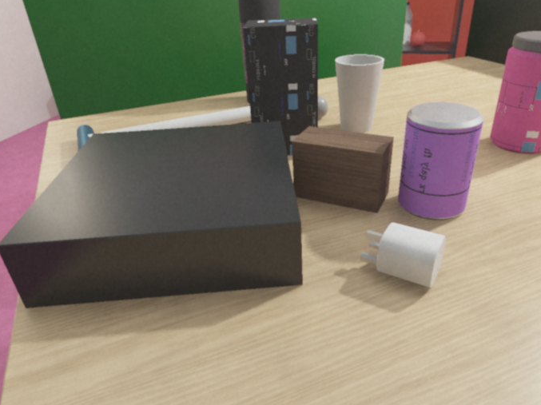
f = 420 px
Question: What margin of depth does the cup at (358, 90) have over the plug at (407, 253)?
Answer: 290 mm

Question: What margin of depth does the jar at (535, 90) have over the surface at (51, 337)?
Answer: 193 mm

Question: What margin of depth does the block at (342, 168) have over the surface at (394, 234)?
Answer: 100 mm

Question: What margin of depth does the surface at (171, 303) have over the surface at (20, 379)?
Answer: 58 mm

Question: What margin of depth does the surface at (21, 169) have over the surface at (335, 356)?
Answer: 2168 mm

